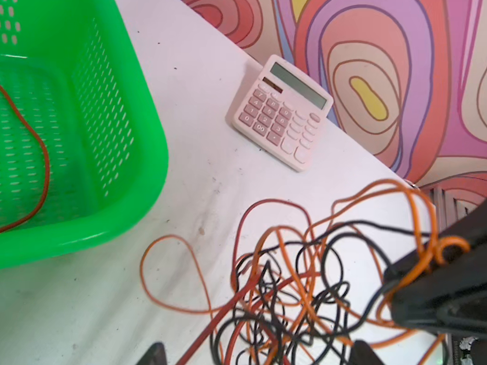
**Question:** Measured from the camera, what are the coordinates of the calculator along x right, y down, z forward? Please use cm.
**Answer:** (2.8, -9.1, 43.4)

